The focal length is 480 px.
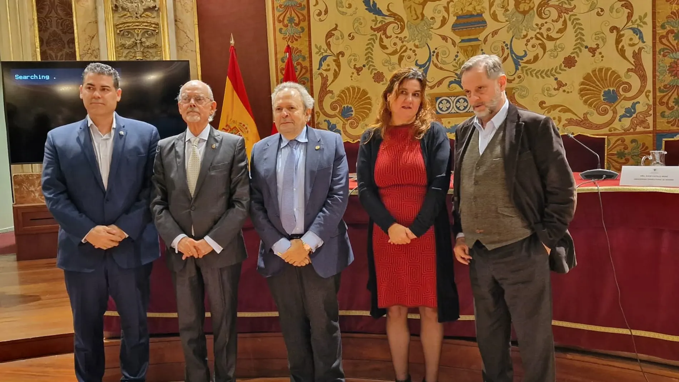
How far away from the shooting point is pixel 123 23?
14.6ft

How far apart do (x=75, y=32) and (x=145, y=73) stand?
82 centimetres

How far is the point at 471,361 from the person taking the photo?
231cm

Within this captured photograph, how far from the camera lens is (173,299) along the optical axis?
2533 mm

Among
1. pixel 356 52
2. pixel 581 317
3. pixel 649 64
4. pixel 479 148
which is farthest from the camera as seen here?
pixel 356 52

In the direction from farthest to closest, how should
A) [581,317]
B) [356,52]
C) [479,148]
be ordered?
[356,52], [581,317], [479,148]

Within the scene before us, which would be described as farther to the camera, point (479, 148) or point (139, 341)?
point (139, 341)

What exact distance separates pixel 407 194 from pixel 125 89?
333cm

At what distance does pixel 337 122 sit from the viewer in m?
4.14

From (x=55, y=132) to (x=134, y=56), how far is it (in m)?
2.58

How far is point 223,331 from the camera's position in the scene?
2051mm

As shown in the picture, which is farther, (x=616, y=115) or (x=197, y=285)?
(x=616, y=115)

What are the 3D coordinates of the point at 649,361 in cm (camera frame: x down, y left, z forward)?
(74, -135, 208)

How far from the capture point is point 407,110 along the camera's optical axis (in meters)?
1.99

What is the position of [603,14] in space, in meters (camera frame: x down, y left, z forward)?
(-1.26, -1.88, 3.41)

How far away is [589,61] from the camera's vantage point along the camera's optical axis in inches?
137

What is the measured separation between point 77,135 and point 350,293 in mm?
1489

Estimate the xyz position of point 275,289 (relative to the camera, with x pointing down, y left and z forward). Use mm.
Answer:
(427, 275, 2068)

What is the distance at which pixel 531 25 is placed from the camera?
11.7 feet

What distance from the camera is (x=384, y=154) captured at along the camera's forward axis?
2041 mm

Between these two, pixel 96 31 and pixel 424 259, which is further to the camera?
pixel 96 31

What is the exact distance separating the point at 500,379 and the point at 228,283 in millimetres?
1161

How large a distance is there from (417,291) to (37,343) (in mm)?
2276
